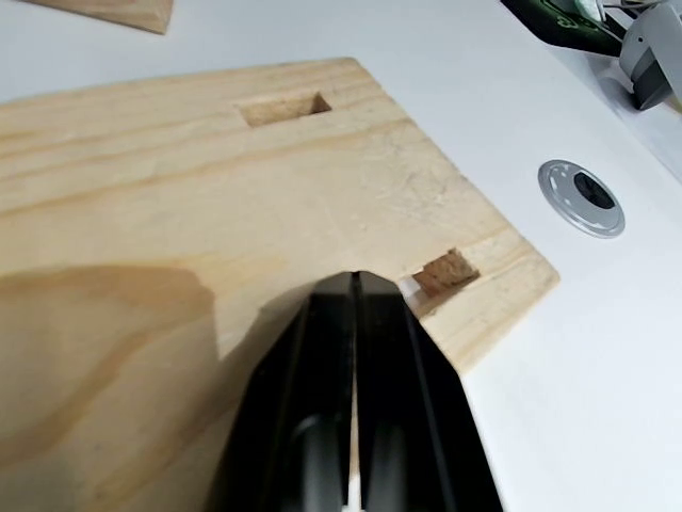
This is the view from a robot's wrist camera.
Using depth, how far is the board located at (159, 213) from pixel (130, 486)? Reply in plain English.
Around 6.9 cm, point to point.
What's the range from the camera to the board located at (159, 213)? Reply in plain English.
The camera is 9.6 cm from the board located at (159, 213).
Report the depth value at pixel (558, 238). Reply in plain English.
The camera is 20.3 cm from pixel (558, 238).
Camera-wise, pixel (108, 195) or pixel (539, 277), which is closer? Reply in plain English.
Pixel (108, 195) is in front.
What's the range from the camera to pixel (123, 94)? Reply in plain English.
Maybe 11.2 cm.
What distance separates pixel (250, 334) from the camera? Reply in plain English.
About 8.9 cm.
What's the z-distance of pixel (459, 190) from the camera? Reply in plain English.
The depth is 13.7 cm.
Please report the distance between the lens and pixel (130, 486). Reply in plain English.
Approximately 6.9 cm.
